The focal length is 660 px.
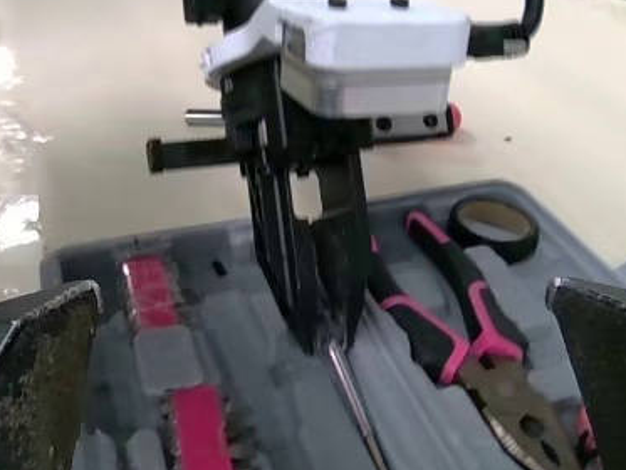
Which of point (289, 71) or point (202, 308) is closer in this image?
point (289, 71)

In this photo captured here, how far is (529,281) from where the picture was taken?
0.301m

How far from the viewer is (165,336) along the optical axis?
24.5 centimetres

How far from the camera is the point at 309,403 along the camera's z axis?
23.4 centimetres

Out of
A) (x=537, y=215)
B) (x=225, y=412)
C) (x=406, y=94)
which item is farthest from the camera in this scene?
(x=537, y=215)

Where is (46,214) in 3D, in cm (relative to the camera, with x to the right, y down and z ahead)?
(-13.8, -1.1, 33.1)

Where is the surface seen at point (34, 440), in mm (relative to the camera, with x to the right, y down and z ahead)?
(-32, 23, 71)

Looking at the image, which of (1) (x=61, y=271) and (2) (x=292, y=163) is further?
(1) (x=61, y=271)

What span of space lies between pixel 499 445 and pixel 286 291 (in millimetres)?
91

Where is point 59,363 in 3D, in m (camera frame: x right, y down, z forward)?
(-0.032, 0.016, 0.080)

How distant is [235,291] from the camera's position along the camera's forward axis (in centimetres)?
28.2

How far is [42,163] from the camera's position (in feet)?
1.212

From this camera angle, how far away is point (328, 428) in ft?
0.744

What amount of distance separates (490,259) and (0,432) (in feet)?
0.864

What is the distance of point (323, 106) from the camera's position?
0.586 feet

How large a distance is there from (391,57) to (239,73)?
77 millimetres

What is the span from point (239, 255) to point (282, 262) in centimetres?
6.2

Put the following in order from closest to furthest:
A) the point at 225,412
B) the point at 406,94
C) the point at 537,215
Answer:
the point at 406,94 < the point at 225,412 < the point at 537,215

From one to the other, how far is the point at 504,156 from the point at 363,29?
251 mm

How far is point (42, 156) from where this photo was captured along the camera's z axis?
0.374 meters

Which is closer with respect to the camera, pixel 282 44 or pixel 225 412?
pixel 282 44

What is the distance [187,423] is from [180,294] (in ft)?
0.224

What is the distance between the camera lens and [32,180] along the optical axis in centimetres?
35.5
